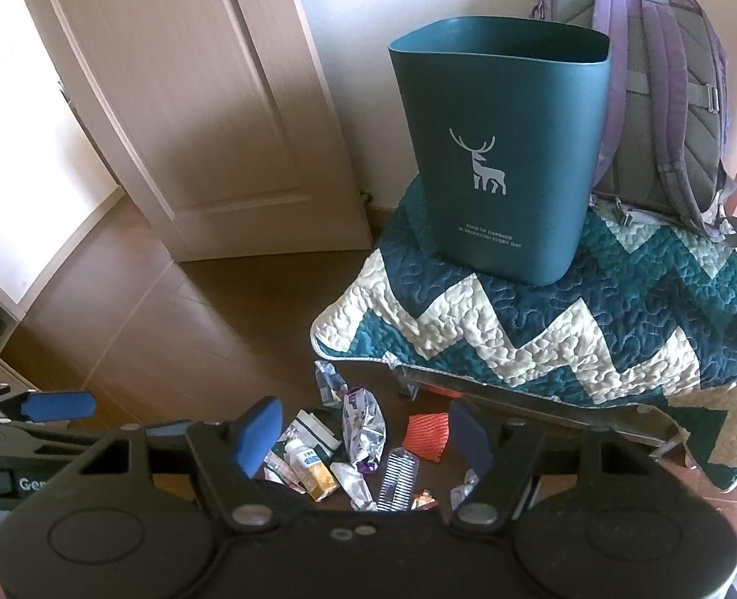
The image puts the spot at (275, 6) at a depth of 579 mm.
Measured from the camera, the spot at (154, 241) sits behind the spot at (575, 410) by 892 mm.
In this image, the spot at (398, 355) is behind the spot at (683, 391) by roughly 229 mm.
The nearer to the camera, of the spot at (625, 447) and the spot at (577, 188), is the spot at (625, 447).
